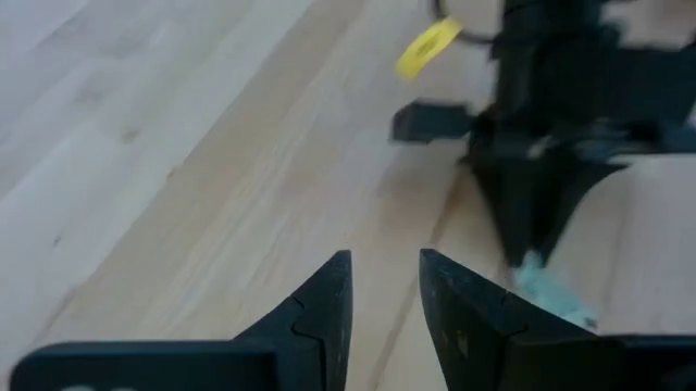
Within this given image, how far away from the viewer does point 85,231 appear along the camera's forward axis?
0.233 meters

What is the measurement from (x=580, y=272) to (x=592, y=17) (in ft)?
0.498

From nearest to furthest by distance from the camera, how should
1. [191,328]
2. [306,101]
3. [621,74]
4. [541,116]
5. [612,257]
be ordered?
1. [621,74]
2. [541,116]
3. [191,328]
4. [612,257]
5. [306,101]

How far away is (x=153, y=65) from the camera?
29.7cm

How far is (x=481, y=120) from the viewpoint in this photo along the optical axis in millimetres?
208

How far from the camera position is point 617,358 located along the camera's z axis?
0.121 feet

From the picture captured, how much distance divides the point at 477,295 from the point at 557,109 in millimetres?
147

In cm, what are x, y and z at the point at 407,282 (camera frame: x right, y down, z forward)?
(3.6, 5.3, 22.3)

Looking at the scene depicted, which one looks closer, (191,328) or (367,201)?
(191,328)

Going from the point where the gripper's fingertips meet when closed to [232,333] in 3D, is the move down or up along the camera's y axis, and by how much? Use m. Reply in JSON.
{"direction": "down", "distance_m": 0.061}

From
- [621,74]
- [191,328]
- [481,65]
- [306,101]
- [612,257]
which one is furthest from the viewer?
[481,65]

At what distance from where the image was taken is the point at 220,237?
0.233 meters

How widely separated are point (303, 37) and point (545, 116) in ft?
0.721

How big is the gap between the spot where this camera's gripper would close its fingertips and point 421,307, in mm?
122

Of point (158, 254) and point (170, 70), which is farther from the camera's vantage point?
point (170, 70)

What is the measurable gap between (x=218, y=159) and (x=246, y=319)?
11.8cm

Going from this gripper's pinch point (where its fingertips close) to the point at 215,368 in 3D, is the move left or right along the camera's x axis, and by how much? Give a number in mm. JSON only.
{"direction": "left", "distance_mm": 24}

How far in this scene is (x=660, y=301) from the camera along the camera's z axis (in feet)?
0.724

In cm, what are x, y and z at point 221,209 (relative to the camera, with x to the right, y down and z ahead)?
(-8.9, 0.6, 24.2)

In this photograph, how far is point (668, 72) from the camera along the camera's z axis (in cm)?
15.0

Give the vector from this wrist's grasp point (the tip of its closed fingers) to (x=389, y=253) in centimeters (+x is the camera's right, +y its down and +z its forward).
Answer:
(1.5, 1.6, 12.2)

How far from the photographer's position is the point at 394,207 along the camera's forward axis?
9.67 inches

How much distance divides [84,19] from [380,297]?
0.360 m

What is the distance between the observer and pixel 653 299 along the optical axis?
0.221 metres

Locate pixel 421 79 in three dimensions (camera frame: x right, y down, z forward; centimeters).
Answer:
(6.0, -10.2, 29.8)

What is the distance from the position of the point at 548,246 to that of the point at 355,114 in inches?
6.51

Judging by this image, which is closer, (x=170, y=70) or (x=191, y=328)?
(x=191, y=328)
